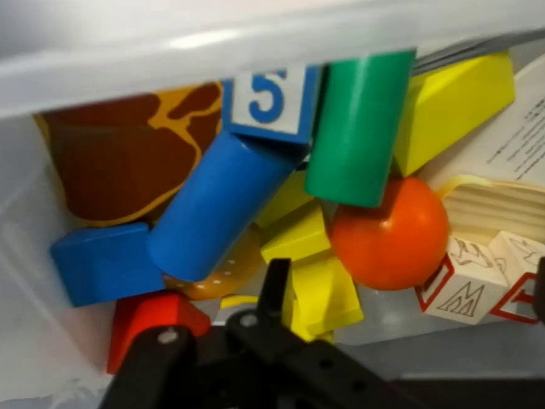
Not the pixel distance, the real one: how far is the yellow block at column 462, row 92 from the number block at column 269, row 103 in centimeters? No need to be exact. Around 8 cm
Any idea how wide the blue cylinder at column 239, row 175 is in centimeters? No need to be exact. Around 3 cm
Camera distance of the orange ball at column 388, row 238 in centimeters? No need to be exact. Around 18 cm
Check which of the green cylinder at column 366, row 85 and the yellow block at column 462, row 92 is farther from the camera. The yellow block
